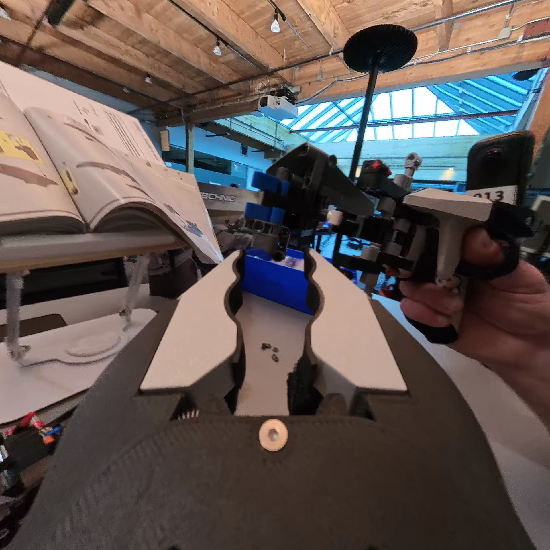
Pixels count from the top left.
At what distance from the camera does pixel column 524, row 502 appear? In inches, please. ~8.6in.
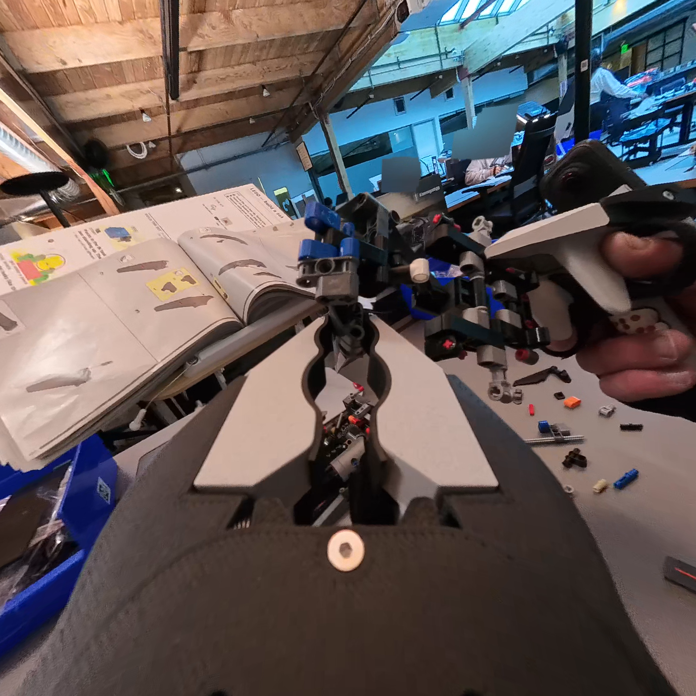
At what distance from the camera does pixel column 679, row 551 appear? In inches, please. ~7.9in.
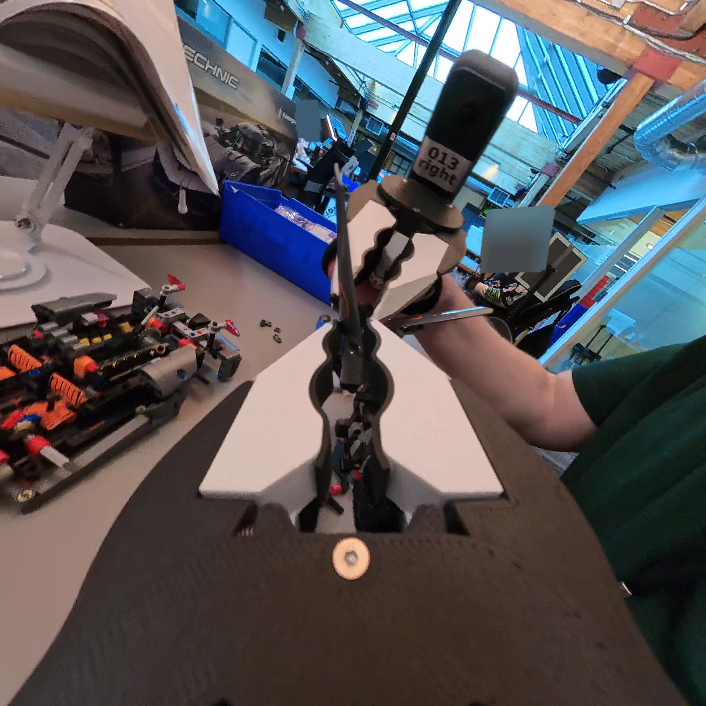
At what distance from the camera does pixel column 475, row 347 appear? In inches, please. ~13.8in.
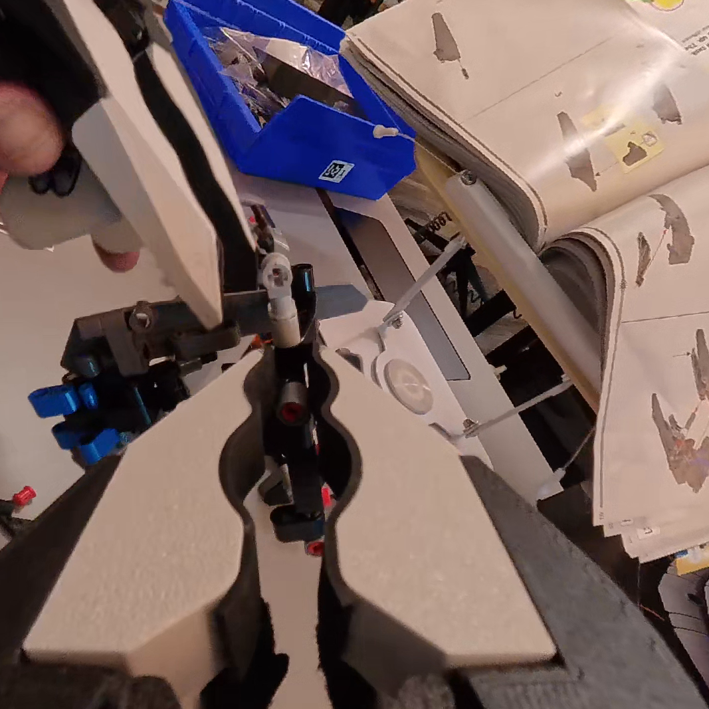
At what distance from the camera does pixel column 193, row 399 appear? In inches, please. ~4.1in.
